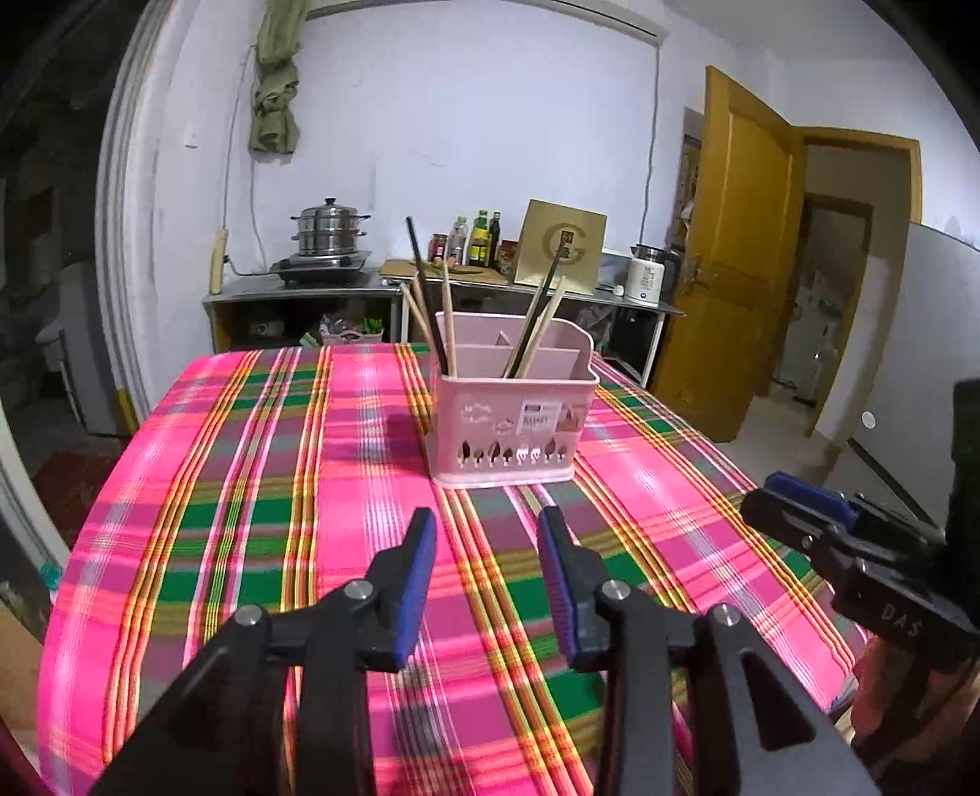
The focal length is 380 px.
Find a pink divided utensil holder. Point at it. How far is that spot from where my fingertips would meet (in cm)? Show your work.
Where the fingertips would meet: pixel (484, 518), depth ≈ 13.1 cm
Pink divided utensil holder: pixel (495, 432), depth ≈ 33.1 cm
Forward = object depth − fingertip depth = 33.1 − 13.1 = 20.0 cm
Right of the fingertips ≈ 0.9 cm
Down from the fingertips ≈ -2.4 cm
Straight-line distance = √(forward² + right² + down²) = √(20.0² + 0.9² + (-2.4)²) = 20.2 cm
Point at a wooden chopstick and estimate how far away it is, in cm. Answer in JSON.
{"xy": [559, 291], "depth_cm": 31.7}
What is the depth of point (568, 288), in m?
1.28
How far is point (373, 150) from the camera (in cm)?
126.0
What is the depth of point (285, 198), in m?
1.28
